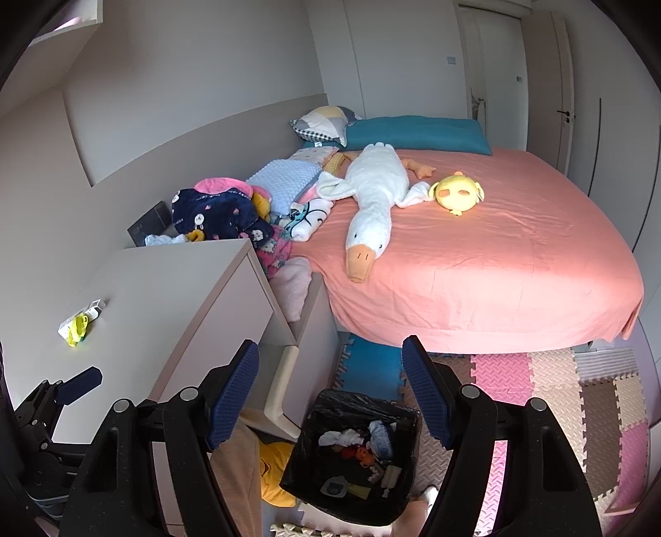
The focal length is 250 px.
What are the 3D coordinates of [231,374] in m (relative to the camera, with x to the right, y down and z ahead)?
(-0.038, 0.037, 0.086)

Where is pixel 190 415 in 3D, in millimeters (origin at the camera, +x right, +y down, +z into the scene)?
(-45, 45, 64)

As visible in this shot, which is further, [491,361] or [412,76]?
[412,76]

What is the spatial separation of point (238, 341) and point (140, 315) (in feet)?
0.589

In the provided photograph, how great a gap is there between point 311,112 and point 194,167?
4.078ft

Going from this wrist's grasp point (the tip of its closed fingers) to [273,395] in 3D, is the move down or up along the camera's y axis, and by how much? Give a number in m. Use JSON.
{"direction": "down", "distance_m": 0.233}

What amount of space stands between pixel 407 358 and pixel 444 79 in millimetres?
3030

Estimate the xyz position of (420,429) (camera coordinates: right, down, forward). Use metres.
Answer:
(0.244, 0.411, 0.570)

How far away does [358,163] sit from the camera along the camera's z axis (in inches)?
40.57

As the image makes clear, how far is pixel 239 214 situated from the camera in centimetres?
63.6

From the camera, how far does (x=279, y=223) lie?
0.857 meters

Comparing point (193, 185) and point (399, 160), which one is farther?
point (399, 160)

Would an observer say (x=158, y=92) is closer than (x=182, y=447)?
No

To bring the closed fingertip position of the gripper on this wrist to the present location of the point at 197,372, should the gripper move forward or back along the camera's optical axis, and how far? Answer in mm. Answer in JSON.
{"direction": "forward", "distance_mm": 173}

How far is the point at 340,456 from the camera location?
70.6cm

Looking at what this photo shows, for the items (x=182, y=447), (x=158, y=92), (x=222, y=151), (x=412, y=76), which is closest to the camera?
(x=182, y=447)

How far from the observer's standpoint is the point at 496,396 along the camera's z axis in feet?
2.473

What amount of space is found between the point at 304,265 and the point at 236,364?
704 mm

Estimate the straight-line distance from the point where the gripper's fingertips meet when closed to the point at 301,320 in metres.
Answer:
0.587

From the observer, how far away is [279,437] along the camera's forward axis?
801mm

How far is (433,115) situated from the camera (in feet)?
7.265

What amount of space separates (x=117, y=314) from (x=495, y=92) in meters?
4.506

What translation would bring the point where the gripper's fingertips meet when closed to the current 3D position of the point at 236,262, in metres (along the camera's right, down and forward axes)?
(-0.154, -0.061, 0.266)

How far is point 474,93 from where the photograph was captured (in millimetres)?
2558

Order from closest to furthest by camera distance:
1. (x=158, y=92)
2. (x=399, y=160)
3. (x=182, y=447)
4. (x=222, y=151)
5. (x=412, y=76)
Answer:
1. (x=182, y=447)
2. (x=158, y=92)
3. (x=222, y=151)
4. (x=399, y=160)
5. (x=412, y=76)

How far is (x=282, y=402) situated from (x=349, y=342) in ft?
1.970

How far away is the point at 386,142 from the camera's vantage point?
1575 mm
